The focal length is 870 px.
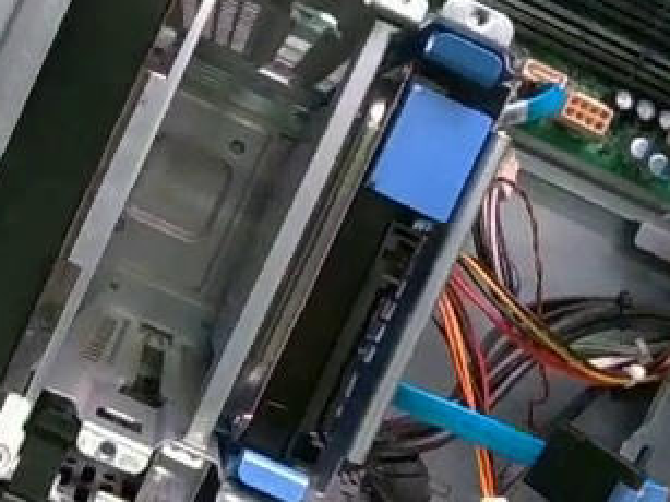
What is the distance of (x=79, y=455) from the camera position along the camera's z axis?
192mm

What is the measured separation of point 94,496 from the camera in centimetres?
18.4

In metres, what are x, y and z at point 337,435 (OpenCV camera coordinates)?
(0.000, 0.044, 0.212)

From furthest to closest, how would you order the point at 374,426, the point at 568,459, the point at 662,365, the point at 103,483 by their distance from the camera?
the point at 662,365
the point at 374,426
the point at 103,483
the point at 568,459

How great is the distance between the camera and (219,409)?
20.1cm

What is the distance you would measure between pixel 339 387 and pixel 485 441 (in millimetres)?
65

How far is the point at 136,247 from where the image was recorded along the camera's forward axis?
1.125ft

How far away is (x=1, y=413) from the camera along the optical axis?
0.18m

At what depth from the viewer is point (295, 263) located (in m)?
0.21

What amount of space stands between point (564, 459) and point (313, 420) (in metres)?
0.06

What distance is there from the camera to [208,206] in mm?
348

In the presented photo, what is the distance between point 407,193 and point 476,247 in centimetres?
14.4

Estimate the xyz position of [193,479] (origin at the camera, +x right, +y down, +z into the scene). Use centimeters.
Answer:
(-3.4, 5.4, 20.3)

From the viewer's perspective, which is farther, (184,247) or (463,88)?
(184,247)

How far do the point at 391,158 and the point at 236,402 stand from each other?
0.225 feet

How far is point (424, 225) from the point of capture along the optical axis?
8.25 inches

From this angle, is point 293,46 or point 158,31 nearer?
point 158,31

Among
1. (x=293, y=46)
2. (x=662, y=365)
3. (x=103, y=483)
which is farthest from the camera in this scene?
(x=662, y=365)

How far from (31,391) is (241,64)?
18.9 centimetres

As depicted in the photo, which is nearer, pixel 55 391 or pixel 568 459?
pixel 568 459

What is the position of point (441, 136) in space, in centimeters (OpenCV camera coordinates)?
(2.4, -2.6, 20.3)

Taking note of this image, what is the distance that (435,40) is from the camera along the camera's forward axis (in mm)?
196

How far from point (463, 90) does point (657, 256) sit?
20.3cm
